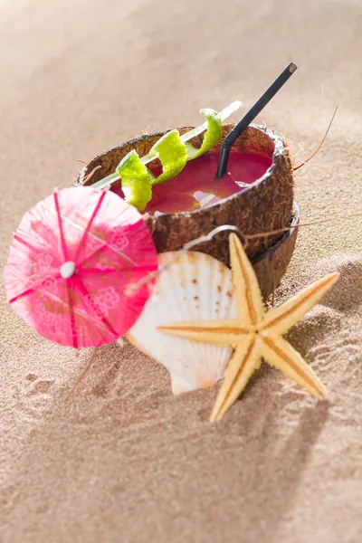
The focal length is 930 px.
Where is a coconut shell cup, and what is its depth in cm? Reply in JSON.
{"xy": [228, 210], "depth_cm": 50.1}
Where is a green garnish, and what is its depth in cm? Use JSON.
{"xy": [167, 157], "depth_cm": 54.9}
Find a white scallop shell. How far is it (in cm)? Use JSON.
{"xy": [186, 303], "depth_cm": 50.3}
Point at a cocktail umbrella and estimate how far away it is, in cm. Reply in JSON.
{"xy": [80, 266], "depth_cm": 48.9}
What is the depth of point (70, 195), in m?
0.506
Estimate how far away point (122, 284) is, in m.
0.492
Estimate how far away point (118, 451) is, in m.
0.504
